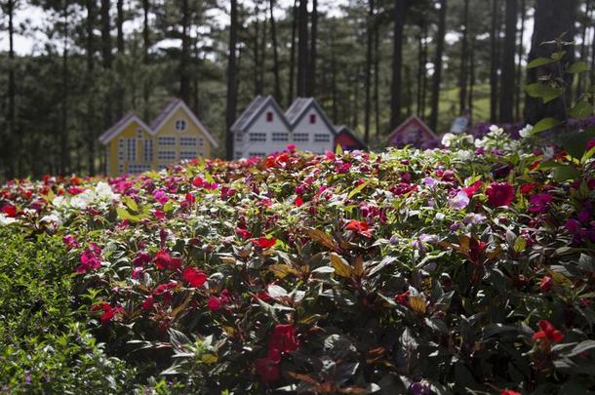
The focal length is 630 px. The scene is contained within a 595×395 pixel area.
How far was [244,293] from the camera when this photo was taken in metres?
2.70

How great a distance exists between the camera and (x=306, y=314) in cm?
241

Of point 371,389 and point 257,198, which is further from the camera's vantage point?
point 257,198

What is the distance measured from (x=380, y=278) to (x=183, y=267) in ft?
3.08

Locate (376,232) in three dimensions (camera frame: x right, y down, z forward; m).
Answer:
(0.37, 0.16, 2.90)

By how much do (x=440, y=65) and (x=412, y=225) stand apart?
20005 mm

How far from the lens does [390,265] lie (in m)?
2.63

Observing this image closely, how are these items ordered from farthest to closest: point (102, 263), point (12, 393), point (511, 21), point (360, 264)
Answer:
point (511, 21) > point (102, 263) > point (360, 264) > point (12, 393)

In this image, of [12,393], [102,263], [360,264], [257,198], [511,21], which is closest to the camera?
[12,393]

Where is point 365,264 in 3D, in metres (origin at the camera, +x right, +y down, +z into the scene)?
(0.27, 0.27, 2.51)

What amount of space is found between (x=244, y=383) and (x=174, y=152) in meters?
14.9

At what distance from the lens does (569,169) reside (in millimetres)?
3066

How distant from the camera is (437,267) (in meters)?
2.67

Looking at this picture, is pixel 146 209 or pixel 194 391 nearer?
pixel 194 391

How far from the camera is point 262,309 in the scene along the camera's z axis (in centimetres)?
239

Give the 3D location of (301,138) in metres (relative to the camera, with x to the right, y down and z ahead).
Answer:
(0.11, -1.52, 16.09)

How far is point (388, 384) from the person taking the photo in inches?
84.4

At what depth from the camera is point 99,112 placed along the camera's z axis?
25.0m

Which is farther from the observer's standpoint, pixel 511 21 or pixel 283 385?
pixel 511 21

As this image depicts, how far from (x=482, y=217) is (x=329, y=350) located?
0.97 meters

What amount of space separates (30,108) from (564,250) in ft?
85.3

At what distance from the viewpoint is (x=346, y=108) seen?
150 ft

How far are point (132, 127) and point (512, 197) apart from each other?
14384 millimetres
